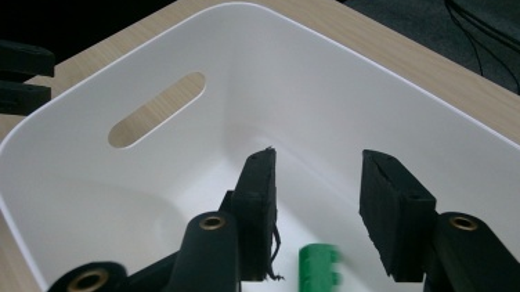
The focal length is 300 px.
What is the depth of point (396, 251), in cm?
7.6
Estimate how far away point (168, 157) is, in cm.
25.3
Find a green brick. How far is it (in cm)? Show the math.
Pixel: (317, 277)
Opposite edges: (298, 278), (340, 278)
Span in pixels = 340 - 298 = 42 px
Actual span ≈ 3.6 cm
Depth = focal length · actual span / span in pixels = 300 · 3.6 / 42 = 25.7 cm
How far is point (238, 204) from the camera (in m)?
0.073
